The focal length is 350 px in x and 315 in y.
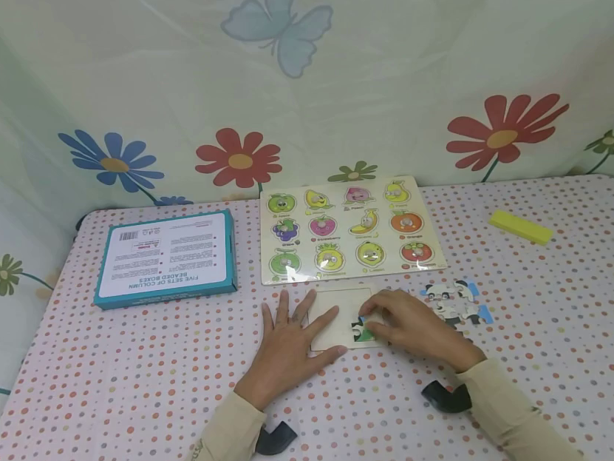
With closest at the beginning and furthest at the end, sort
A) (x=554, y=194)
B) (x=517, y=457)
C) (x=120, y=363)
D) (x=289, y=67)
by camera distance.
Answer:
(x=517, y=457) < (x=289, y=67) < (x=120, y=363) < (x=554, y=194)

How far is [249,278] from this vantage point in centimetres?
58.4

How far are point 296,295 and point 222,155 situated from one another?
0.29m

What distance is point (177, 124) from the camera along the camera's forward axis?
0.52m

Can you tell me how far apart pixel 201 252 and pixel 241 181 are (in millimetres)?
171

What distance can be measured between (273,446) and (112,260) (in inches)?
16.29

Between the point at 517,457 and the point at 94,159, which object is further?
the point at 94,159

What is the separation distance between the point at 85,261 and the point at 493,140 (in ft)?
2.43

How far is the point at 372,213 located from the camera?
25.08 inches

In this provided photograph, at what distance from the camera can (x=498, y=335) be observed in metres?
0.49

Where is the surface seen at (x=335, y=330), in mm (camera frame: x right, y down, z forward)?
(42, 165, 518)

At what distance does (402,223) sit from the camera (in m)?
0.62

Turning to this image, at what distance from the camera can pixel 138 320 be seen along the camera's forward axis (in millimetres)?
554

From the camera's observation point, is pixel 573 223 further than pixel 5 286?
Yes

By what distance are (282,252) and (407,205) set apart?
0.799ft

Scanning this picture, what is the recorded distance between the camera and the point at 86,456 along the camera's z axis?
0.44 metres

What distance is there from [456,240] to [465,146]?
174 millimetres

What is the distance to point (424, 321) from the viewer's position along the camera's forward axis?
428 mm

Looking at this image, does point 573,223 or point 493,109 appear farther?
point 573,223

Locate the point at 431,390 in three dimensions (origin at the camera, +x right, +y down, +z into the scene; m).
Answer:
(0.159, 0.226, 0.446)

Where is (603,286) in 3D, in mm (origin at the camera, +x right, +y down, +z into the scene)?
(435, 91, 531)

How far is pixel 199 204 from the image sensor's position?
700mm

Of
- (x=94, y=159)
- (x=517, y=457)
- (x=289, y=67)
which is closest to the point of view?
(x=517, y=457)
